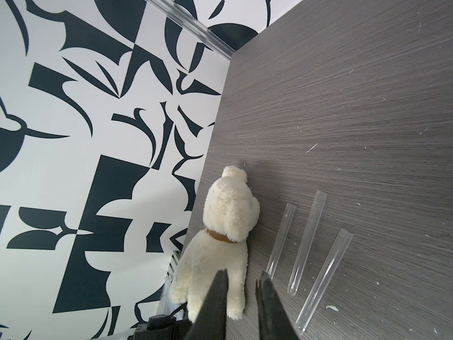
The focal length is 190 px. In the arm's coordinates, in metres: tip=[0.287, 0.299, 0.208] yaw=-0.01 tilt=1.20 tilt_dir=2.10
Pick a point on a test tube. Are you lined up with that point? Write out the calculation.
Test tube: at (321, 195)
Where the gripper would land if lowered vertically: (397, 277)
Offset right in the image ≈ -0.070 m
Offset up in the image ≈ 0.104 m
Image right, in the arm's axes = (cos(yaw), sin(yaw)) = (cos(-0.01), sin(-0.01)) = (1.000, -0.010)
Image up, in the arm's axes = (-sin(yaw), cos(yaw)) = (0.010, 1.000)
Move = offset right · image right + offset up · image up = -0.070 · (1.000, -0.010) + 0.104 · (0.010, 1.000) = (-0.069, 0.105) m
New position = tip + move = (0.287, 0.299) + (-0.069, 0.105) = (0.218, 0.404) m
Length of the move = √((-0.069)² + 0.105²) = 0.126 m
Lined up (within 0.02 m)? 0.126 ≥ 0.02, so no
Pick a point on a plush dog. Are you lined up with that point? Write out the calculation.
Plush dog: at (215, 250)
Where the gripper would land if lowered vertically: (397, 277)
Offset right in the image ≈ -0.230 m
Offset up in the image ≈ 0.036 m
Image right, in the arm's axes = (cos(yaw), sin(yaw)) = (cos(-0.01), sin(-0.01)) = (1.000, -0.010)
Image up, in the arm's axes = (-sin(yaw), cos(yaw)) = (0.010, 1.000)
Move = offset right · image right + offset up · image up = -0.230 · (1.000, -0.010) + 0.036 · (0.010, 1.000) = (-0.230, 0.038) m
New position = tip + move = (0.287, 0.299) + (-0.230, 0.038) = (0.057, 0.337) m
Length of the move = √((-0.230)² + 0.038²) = 0.233 m
Lined up (within 0.02 m)? 0.233 ≥ 0.02, so no
